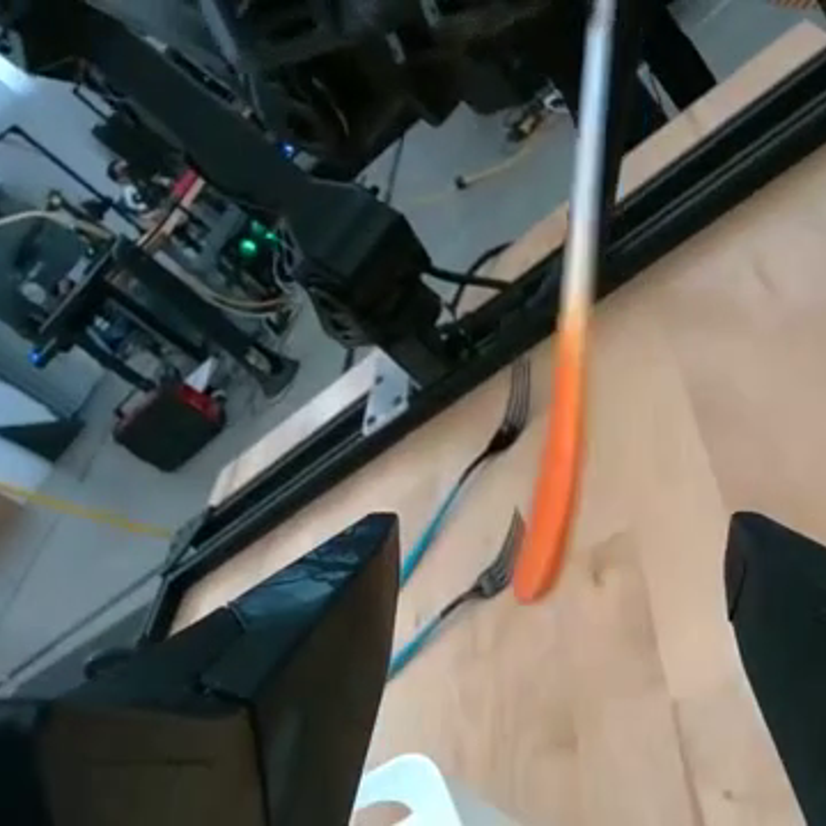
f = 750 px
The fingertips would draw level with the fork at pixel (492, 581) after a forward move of 26.5 cm.
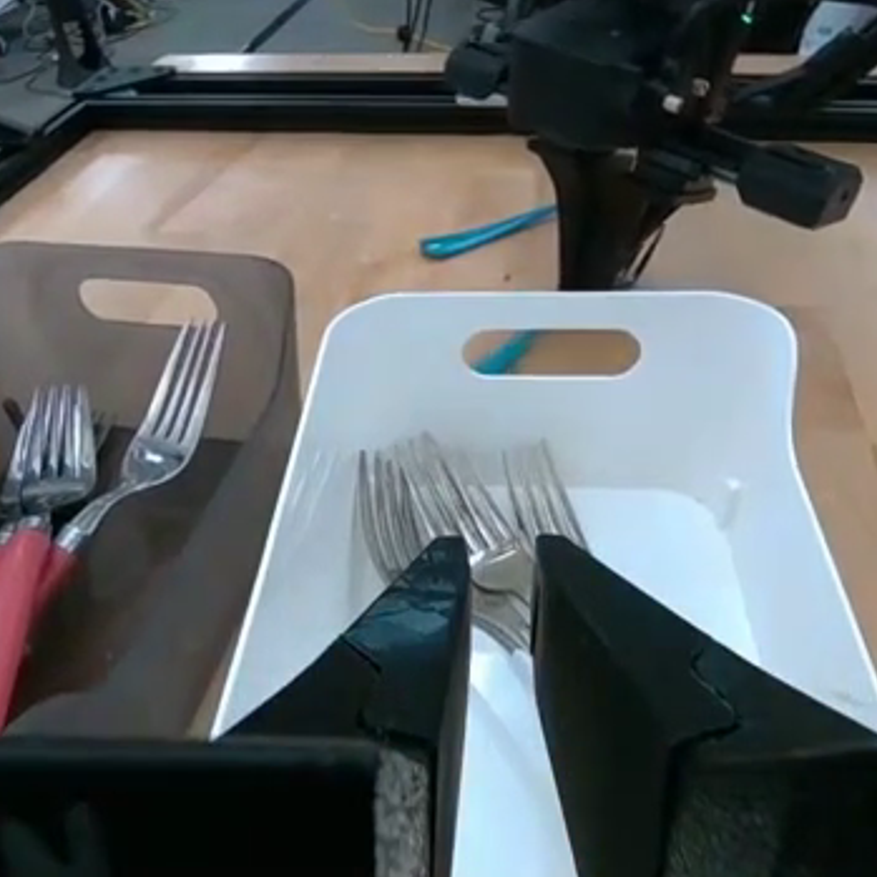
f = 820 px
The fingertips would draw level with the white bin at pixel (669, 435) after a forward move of 17.3 cm.
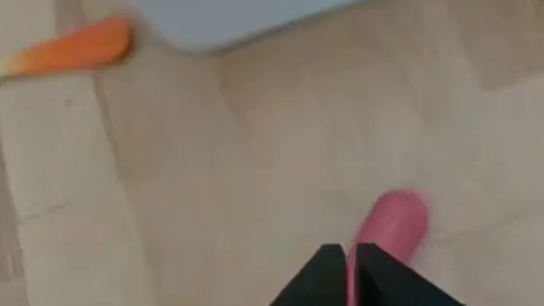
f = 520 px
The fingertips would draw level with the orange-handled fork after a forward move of 12.2 cm.
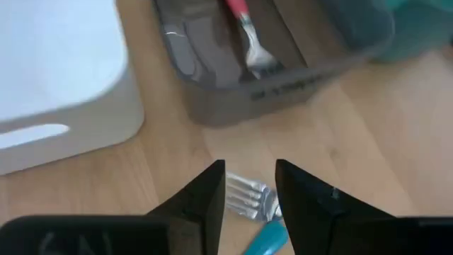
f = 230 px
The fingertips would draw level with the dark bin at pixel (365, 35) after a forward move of 12.9 cm.
